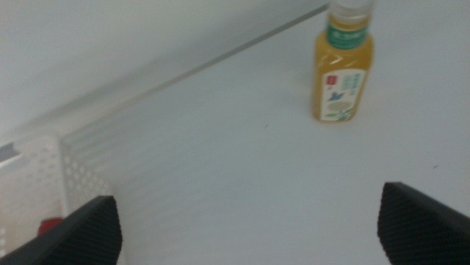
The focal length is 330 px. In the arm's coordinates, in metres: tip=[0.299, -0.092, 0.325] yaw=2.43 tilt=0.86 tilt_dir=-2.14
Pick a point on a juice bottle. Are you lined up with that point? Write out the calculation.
Juice bottle: pixel (343, 70)
Where the gripper would land if lowered vertically: below the picture
Error right in the picture ≈ 0.084 m
Error up in the picture ≈ 0.189 m
Picture right, in the arm's axes = (cos(yaw), sin(yaw)) = (cos(2.43), sin(2.43)) = (-0.757, 0.653)
Picture up, in the arm's axes = (-sin(yaw), cos(yaw)) = (-0.653, -0.757)
Move = error right * picture right + error up * picture up = 0.084 * (-0.757, 0.653) + 0.189 * (-0.653, -0.757) = (-0.187, -0.088) m
New position = tip + move = (0.299, -0.092) + (-0.187, -0.088) = (0.112, -0.180) m
Length of the move = sqrt((-0.187)^2 + (-0.088)^2) = 0.207 m
Lined up (within 0.02 m)? 0.207 >= 0.02, so no
